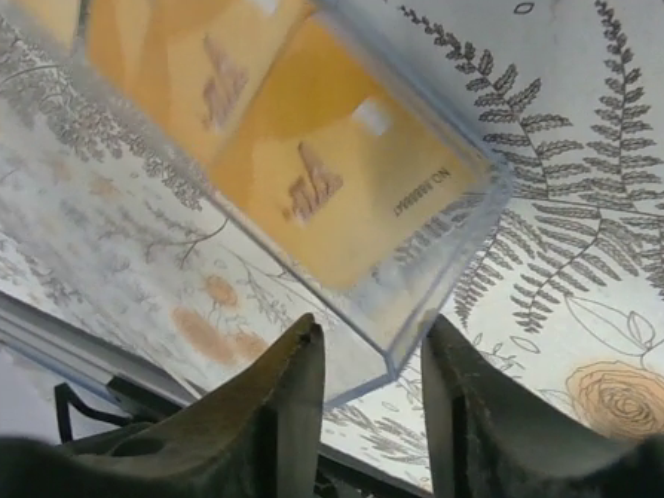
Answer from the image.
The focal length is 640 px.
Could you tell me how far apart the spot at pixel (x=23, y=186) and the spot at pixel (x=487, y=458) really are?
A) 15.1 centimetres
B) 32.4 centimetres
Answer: B)
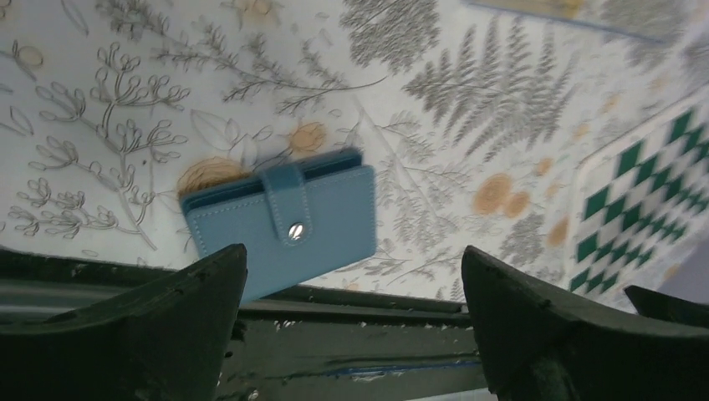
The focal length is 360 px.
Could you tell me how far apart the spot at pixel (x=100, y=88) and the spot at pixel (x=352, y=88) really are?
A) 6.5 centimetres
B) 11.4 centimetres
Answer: B)
